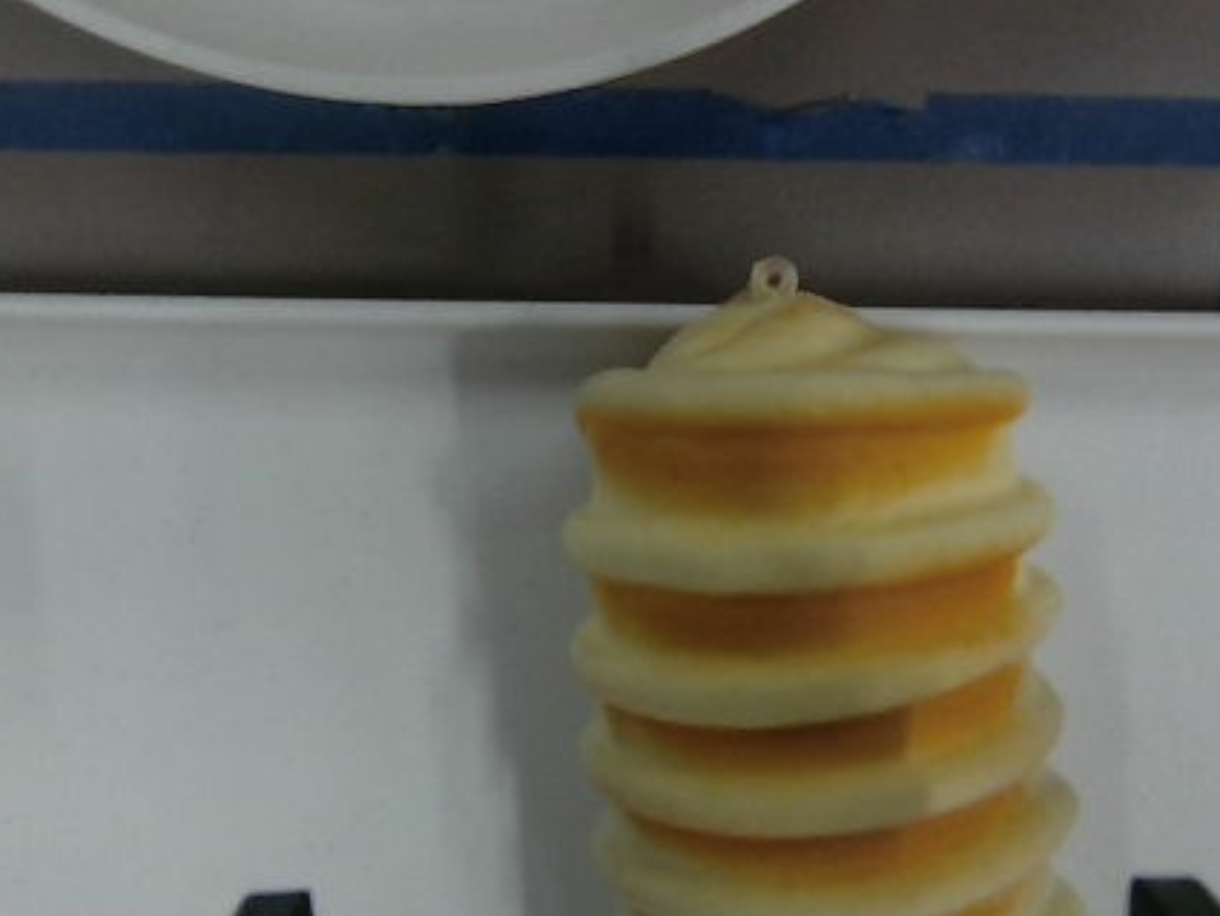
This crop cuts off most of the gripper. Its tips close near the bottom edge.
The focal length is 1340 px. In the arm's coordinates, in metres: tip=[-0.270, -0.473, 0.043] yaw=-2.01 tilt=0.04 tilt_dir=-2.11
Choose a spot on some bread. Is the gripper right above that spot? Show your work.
Bread: at (819, 722)
Where the gripper would land: (708, 895)
Offset right in the picture ≈ 0.013 m
Offset up in the picture ≈ 0.023 m
Picture right, in the arm's axes = (cos(yaw), sin(yaw)) = (cos(-2.01), sin(-2.01)) = (-0.425, -0.905)
Picture up, in the arm's axes = (-sin(yaw), cos(yaw)) = (0.905, -0.425)
Move = offset right × picture right + offset up × picture up = 0.013 × (-0.425, -0.905) + 0.023 × (0.905, -0.425) = (0.015, -0.022) m
Target = tip + move = (-0.270, -0.473) + (0.015, -0.022) = (-0.255, -0.495) m
Distance to move = √(0.015² + (-0.022)²) = 0.027 m
Lined up (within 0.02 m)? 0.027 ≥ 0.02, so no
